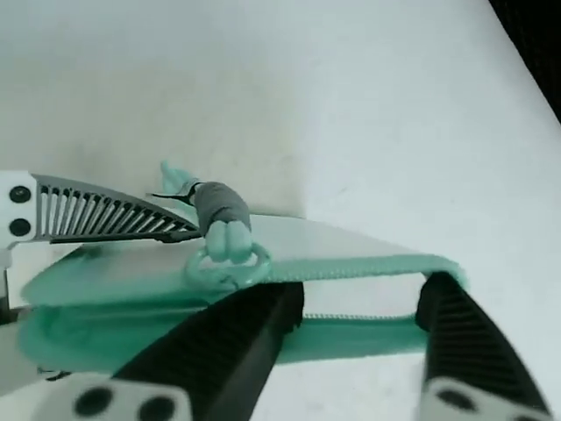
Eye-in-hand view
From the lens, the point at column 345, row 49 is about 11 in away.
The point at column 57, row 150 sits 10 in from the camera.
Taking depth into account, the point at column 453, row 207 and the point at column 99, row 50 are 11 in apart.
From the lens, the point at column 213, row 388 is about 3 in away.
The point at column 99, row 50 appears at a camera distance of 10 in.
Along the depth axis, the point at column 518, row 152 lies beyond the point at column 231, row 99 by 2 in.
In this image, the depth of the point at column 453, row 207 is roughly 12 in.
